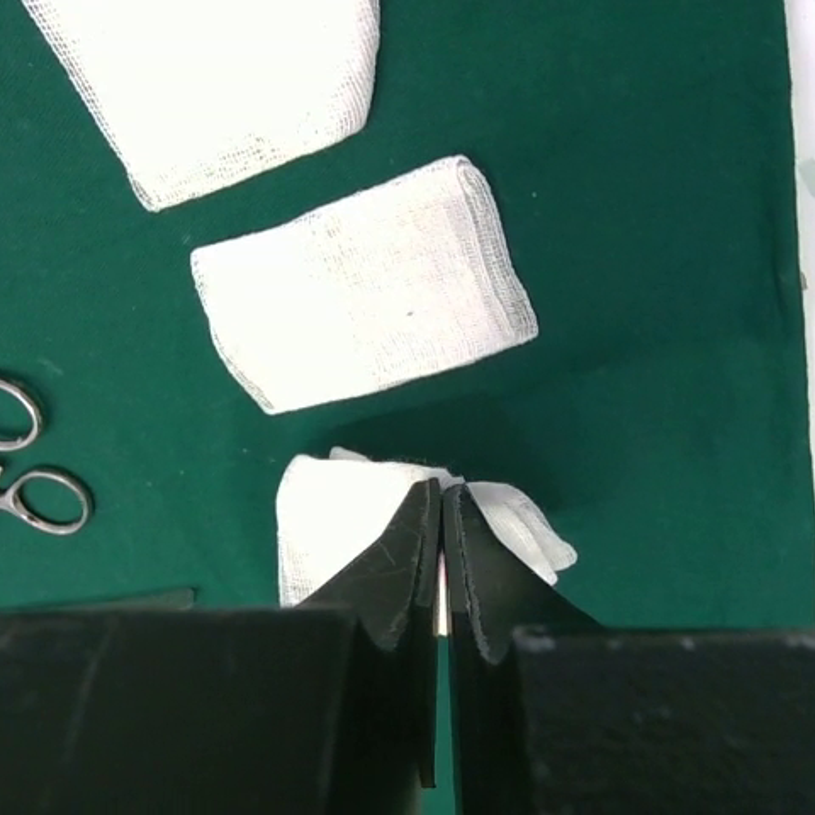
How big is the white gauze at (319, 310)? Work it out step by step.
Physical span ≈ 7.6 cm
Edge pixels: (218, 348), (505, 243)
Apparent span = √((505 - 218)² + (348 - 243)²) = 306 px
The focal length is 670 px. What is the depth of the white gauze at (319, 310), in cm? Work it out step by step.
Distance = focal length · physical span / apparent span = 670 · 7.6 / 306 = 16.6 cm
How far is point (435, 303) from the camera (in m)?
0.159
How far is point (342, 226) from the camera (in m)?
0.149
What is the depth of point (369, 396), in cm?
17.7
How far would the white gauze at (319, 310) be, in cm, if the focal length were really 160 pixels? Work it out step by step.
Distance = focal length · physical span / apparent span = 160 · 7.6 / 306 = 4.0 cm
